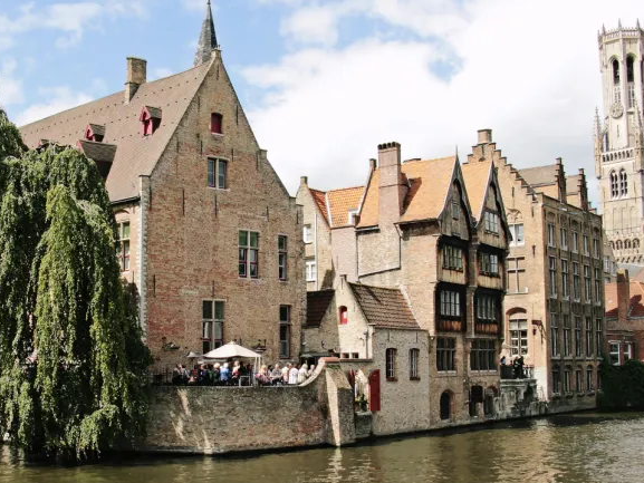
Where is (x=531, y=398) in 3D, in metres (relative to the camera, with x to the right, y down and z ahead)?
(10.16, 7.62, 47.37)

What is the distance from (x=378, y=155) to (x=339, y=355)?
966cm

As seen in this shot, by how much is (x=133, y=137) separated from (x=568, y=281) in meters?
28.5

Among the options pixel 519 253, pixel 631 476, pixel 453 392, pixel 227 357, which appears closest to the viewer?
pixel 631 476

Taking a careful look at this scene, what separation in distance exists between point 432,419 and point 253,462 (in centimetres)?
1284

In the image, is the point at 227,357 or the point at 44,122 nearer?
the point at 227,357

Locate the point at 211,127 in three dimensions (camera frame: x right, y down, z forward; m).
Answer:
(-3.97, -4.09, 34.82)

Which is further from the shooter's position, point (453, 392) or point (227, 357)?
point (453, 392)

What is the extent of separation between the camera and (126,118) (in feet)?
122

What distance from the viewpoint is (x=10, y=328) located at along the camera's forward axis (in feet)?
85.7

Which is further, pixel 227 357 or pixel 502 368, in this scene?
pixel 502 368

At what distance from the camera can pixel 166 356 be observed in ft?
106

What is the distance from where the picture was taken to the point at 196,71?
117 feet

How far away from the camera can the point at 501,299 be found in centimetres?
4473

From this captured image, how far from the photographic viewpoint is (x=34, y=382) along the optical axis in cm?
2598

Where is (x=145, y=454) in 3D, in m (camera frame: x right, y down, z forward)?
(-5.18, 6.26, 28.46)

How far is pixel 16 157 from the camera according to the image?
27953 mm

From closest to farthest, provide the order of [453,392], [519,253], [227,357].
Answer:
1. [227,357]
2. [453,392]
3. [519,253]

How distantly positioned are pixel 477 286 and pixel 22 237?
21261 millimetres

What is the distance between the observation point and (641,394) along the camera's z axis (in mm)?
53962

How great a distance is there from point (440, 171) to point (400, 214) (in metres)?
2.56

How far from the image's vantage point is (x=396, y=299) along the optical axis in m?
39.1

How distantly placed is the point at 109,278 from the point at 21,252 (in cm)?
250
